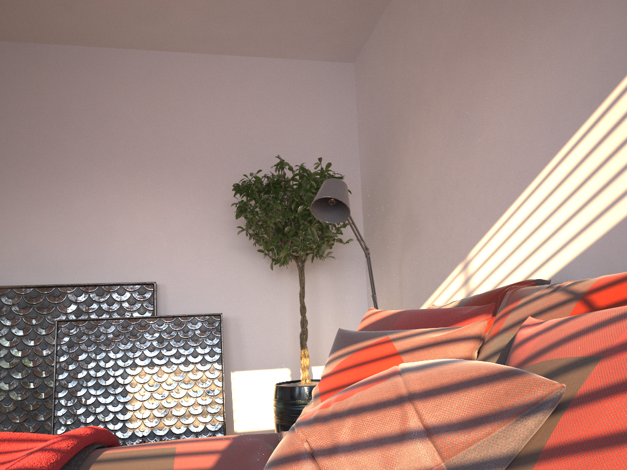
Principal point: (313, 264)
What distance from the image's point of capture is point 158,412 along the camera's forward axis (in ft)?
11.1

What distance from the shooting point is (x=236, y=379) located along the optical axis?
373cm

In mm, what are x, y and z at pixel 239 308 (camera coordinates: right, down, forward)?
(-516, 307, 3793)

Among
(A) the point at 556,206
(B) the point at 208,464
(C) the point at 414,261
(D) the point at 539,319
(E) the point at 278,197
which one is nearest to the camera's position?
(D) the point at 539,319

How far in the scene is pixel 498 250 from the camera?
2269 mm

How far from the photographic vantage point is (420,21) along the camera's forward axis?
2.99 meters

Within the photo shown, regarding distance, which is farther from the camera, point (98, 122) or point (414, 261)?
point (98, 122)

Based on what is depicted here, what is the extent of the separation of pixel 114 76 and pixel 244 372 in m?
2.26

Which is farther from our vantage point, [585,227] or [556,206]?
[556,206]

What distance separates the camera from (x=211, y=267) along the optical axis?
12.4 ft

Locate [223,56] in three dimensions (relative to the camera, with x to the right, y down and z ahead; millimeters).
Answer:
(-664, -1531, 3985)

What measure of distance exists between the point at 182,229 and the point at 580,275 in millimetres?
2686

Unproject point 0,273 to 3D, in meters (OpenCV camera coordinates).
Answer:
(-2.02, 0.05, 3.50)

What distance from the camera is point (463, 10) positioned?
8.27 feet

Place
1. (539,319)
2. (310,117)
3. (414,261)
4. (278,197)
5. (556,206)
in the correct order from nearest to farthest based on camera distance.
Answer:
1. (539,319)
2. (556,206)
3. (414,261)
4. (278,197)
5. (310,117)

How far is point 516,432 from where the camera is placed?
0.82m

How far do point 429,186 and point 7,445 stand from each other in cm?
223

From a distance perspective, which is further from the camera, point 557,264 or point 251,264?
point 251,264

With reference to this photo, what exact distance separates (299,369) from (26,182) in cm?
222

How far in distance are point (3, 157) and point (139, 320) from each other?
1420 millimetres

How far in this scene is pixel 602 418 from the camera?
29.4 inches

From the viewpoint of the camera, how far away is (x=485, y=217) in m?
2.37

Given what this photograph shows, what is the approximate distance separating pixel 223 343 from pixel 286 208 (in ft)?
3.37
